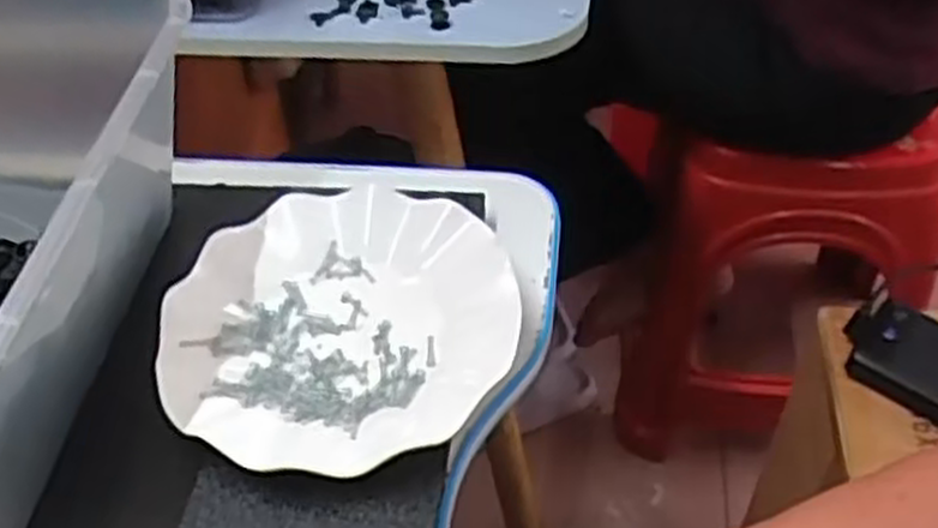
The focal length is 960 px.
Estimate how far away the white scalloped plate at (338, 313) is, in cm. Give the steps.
Edge pixels: (159, 329), (520, 329)
True size ≈ 19.2 cm
Size in the image = 520 - 159 = 361 px
Distance from the camera = focal length * true size / size in the image = 960 * 19.2 / 361 = 51.1 cm
